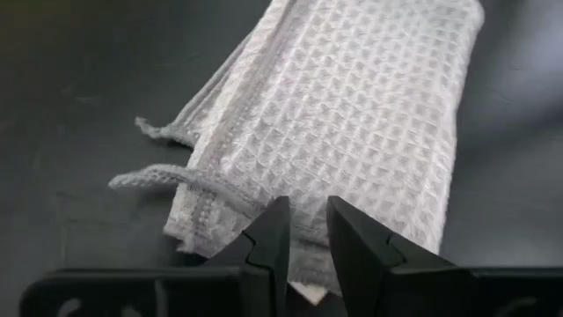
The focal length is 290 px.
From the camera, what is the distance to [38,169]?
101 mm

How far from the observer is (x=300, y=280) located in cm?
11.2

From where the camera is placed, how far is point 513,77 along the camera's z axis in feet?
0.645

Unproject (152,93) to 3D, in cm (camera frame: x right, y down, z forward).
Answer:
(-5.6, -2.9, 12.1)

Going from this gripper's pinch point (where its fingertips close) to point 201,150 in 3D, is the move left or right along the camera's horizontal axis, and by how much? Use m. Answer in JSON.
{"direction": "left", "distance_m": 0.043}

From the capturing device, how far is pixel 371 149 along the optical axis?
0.132 meters

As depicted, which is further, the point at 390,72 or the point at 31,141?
the point at 390,72

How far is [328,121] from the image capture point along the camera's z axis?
133mm

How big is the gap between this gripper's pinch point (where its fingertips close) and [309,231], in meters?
0.011

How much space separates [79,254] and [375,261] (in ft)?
0.321

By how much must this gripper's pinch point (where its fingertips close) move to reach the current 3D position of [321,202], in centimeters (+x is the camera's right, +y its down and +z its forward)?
(0.6, -0.1, 1.0)

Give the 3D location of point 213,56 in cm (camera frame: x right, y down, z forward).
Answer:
(-3.3, -4.9, 13.4)

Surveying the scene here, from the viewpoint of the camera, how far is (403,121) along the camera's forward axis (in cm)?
13.9

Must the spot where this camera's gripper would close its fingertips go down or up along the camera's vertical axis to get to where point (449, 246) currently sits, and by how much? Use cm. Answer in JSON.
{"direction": "down", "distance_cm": 2.4}

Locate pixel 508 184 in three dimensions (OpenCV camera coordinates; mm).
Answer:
(132, 14, 166)

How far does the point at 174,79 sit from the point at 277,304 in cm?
10.2

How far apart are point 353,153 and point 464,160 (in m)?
0.079

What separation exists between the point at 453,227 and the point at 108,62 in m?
0.181

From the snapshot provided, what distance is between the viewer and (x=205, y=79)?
0.130m

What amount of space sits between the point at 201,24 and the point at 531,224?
212 mm

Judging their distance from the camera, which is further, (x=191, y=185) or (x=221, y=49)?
(x=221, y=49)

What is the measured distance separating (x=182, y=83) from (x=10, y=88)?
0.061 meters

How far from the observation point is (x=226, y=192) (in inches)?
4.33

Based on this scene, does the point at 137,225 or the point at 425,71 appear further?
the point at 425,71

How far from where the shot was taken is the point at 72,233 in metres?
0.099
